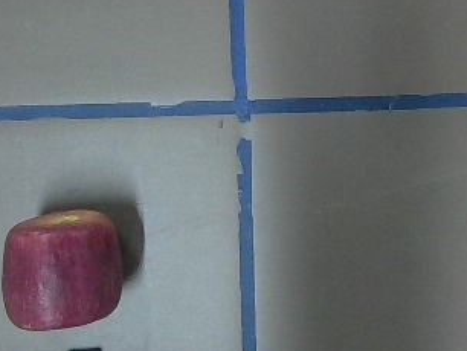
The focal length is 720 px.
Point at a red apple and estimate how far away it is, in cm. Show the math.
Location: (63, 257)
Edges: (2, 277), (121, 262)
Size in pixels = √((121 − 2)² + (277 − 262)²) = 120 px
Actual size ≈ 7.3 cm
Depth = focal length × actual size ÷ size in pixels = 720 × 7.3 ÷ 120 = 43.8 cm
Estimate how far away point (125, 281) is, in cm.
49.9
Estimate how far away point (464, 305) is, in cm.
49.6
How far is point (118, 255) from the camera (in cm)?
47.0
